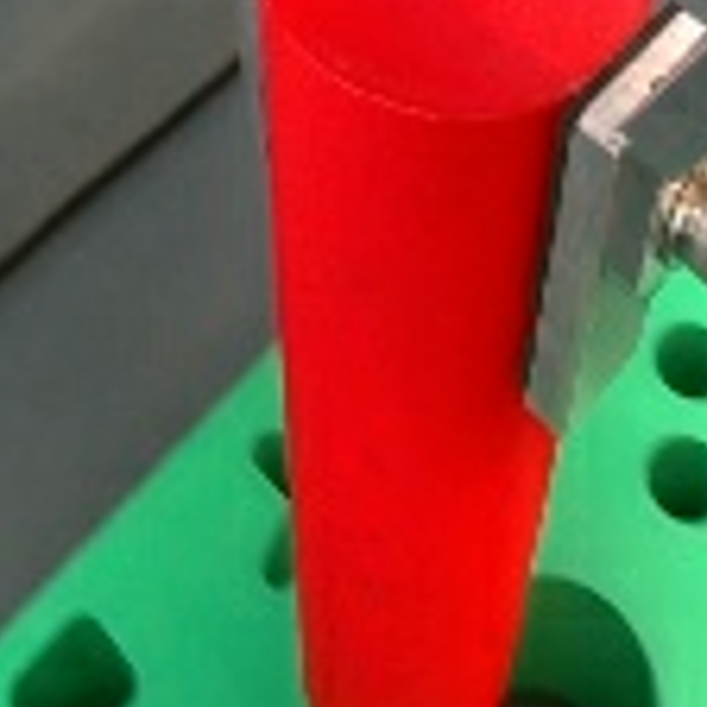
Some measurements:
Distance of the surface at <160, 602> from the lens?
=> 25.8 cm
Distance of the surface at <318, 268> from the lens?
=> 13.2 cm
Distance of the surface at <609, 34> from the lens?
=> 11.6 cm
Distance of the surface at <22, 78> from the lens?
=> 39.4 cm
